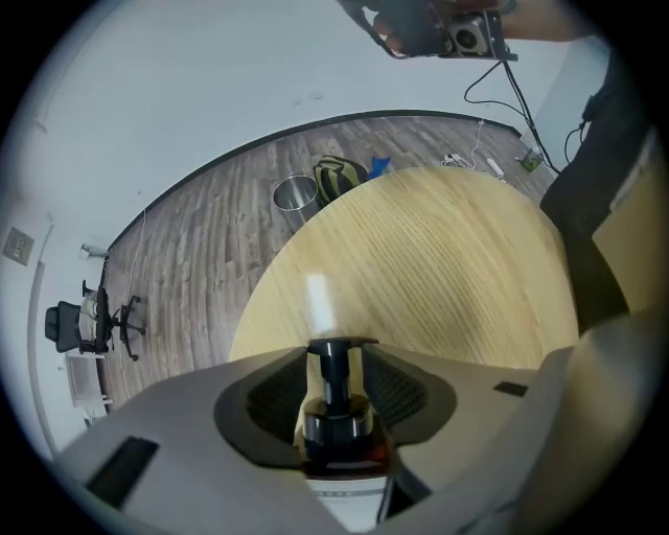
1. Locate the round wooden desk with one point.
(450, 262)
